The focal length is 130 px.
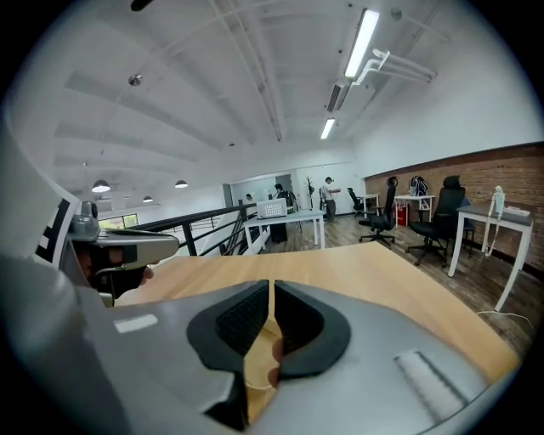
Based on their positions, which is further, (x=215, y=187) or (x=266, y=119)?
(x=215, y=187)

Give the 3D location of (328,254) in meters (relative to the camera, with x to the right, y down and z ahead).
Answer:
(0.227, 0.154, 0.484)

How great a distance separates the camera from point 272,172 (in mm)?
4774

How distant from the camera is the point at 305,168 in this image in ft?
14.812

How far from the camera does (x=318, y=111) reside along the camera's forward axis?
278.5 centimetres

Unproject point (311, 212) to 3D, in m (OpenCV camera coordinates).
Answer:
(0.557, -0.055, 1.790)

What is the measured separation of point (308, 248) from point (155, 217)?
7.809 m

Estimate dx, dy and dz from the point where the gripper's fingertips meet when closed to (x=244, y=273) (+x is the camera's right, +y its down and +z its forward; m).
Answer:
(-0.098, 0.159, 0.336)

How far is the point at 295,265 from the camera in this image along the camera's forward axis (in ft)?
1.477

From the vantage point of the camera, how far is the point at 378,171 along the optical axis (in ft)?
9.770

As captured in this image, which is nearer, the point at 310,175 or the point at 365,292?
the point at 365,292

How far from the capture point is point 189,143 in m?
3.335

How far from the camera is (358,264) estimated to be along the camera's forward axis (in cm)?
36.7

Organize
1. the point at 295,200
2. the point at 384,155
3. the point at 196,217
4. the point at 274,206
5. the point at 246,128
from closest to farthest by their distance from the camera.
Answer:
1. the point at 196,217
2. the point at 274,206
3. the point at 295,200
4. the point at 384,155
5. the point at 246,128

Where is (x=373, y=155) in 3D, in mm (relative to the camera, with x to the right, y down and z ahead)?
(3014, -1847, 3015)

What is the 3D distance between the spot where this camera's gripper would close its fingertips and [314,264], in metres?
0.380

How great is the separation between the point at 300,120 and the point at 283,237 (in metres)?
3.404

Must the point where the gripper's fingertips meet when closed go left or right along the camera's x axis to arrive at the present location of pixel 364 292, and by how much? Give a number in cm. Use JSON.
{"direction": "right", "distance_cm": 23.2}

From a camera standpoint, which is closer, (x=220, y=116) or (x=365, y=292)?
(x=365, y=292)

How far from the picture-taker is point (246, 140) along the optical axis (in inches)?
158.23

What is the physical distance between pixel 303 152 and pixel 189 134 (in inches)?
149.74

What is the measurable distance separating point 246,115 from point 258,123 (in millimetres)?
565

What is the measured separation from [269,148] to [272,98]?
2459mm

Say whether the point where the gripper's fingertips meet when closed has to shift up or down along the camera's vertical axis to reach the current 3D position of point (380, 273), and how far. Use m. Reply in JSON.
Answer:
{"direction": "down", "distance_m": 0.115}

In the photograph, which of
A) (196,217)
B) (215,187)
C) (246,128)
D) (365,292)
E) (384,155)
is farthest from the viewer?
(215,187)

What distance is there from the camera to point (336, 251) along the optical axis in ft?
1.608

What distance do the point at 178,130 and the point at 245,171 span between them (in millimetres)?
2742
